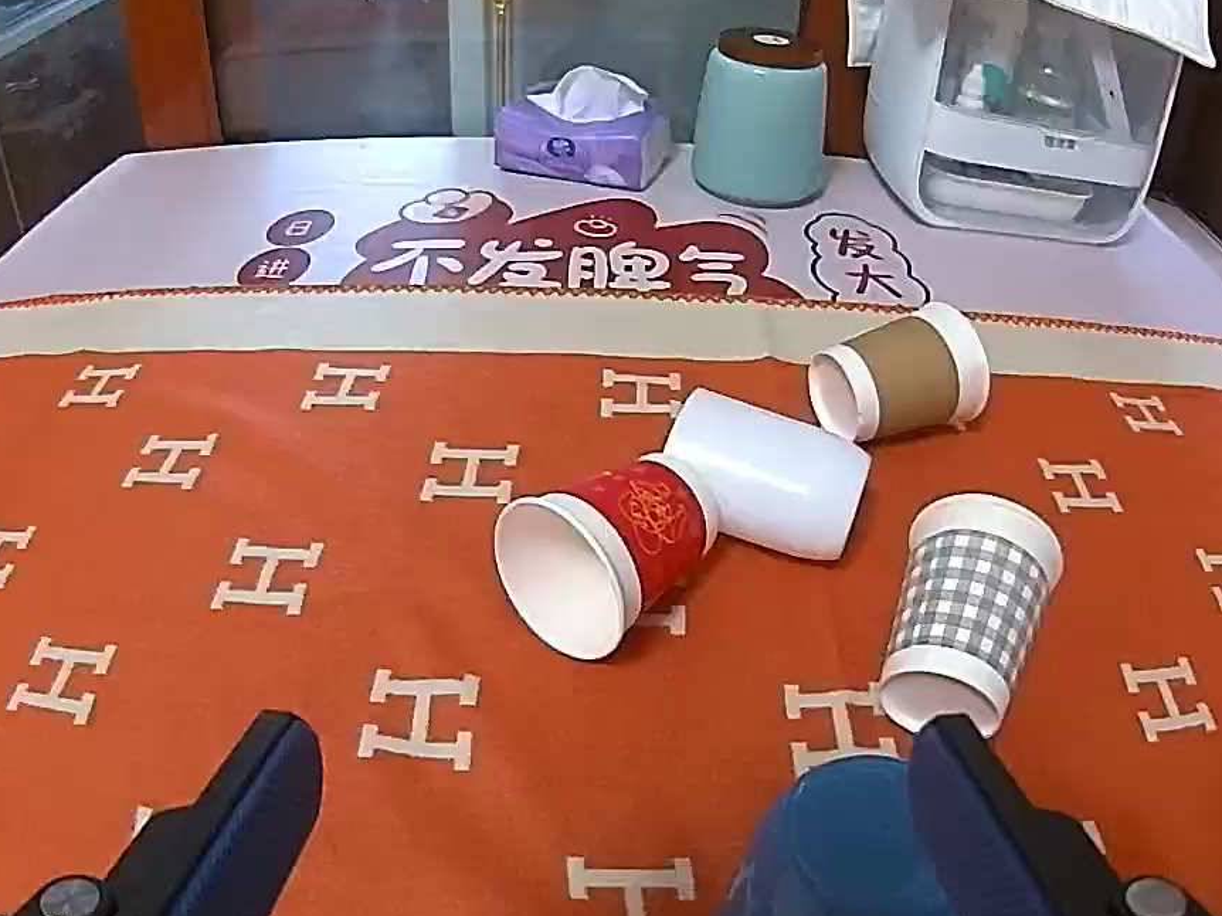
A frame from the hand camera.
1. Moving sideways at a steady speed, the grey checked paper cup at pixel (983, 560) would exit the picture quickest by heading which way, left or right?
Right
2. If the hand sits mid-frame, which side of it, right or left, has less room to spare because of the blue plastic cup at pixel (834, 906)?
Right
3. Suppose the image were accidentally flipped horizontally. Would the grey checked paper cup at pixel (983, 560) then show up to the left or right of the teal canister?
Left
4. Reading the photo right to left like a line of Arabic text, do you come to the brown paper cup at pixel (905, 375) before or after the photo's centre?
Before
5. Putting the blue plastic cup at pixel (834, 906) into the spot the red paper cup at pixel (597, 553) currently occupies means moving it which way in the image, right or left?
Left
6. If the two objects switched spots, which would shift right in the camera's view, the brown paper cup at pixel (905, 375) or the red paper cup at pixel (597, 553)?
The red paper cup
